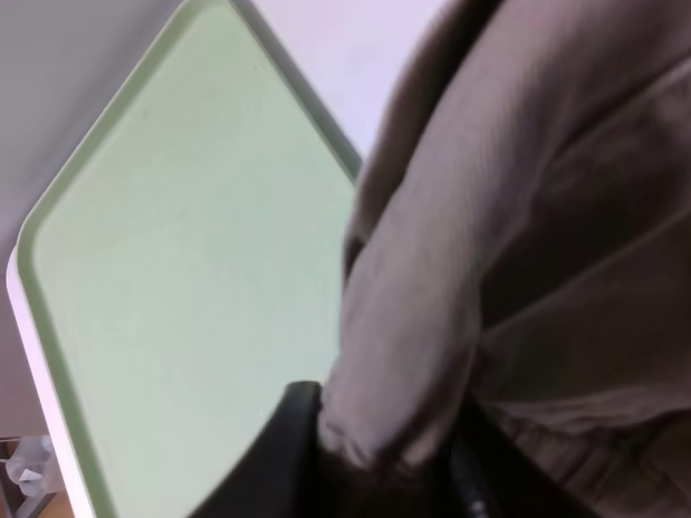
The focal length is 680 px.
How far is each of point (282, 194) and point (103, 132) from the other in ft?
0.614

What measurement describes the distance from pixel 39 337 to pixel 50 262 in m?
0.055

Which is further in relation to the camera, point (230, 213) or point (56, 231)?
point (56, 231)

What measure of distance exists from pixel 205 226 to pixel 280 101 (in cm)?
8.6

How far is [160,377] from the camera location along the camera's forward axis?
1.339 ft

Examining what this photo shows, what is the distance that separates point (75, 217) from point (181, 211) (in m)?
0.119

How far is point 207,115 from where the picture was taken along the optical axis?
42.1 cm

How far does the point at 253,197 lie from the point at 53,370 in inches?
8.11

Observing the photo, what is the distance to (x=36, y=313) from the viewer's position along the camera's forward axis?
1.654 feet

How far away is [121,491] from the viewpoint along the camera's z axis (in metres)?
0.409

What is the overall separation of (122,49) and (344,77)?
19.3 cm

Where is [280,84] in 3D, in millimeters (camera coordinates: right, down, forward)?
(-37, -100, 389)

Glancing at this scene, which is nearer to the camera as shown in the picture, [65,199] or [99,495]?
[99,495]

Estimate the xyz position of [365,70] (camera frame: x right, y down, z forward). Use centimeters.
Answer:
(1.0, -9.8, 35.5)

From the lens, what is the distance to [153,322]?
0.421m

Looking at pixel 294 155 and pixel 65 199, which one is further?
pixel 65 199

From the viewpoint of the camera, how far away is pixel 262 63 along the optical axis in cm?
40.1

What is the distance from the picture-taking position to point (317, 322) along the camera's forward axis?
34.6cm

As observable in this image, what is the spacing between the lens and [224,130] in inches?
16.11

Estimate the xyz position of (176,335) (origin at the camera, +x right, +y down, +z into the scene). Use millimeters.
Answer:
(-101, 46, 406)

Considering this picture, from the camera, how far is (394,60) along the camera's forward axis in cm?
34.5
